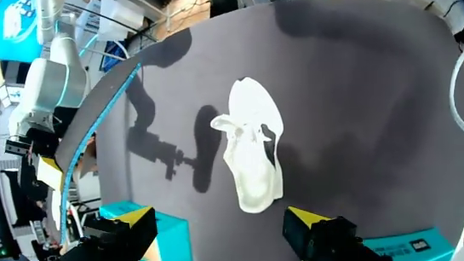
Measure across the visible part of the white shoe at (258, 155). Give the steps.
Real size ≈ 25.9 cm
Opposite edges: (233, 85), (274, 199)
Size in pixels = √((274 - 233)² + (199 - 85)²) = 121 px
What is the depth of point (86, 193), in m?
1.86
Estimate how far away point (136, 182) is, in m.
0.65
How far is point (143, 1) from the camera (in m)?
1.29
